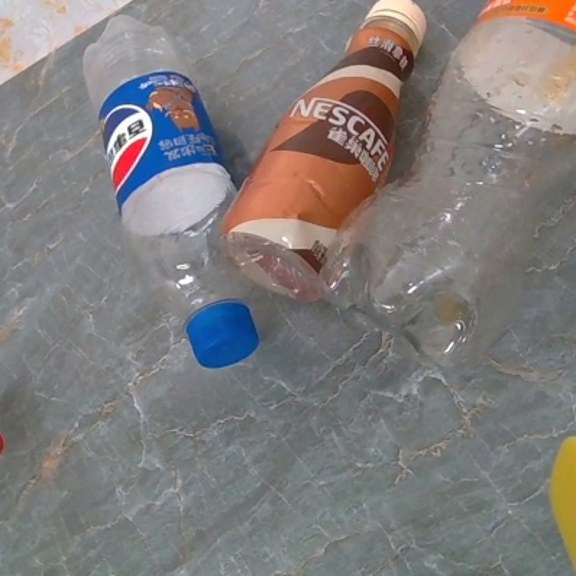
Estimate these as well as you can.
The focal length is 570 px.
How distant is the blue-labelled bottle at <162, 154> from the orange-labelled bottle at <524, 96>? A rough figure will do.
7 inches
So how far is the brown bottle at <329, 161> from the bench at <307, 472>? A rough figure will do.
5 inches
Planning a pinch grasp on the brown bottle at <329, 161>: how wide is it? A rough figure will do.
2 inches
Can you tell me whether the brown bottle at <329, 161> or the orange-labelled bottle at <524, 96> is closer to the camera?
The orange-labelled bottle
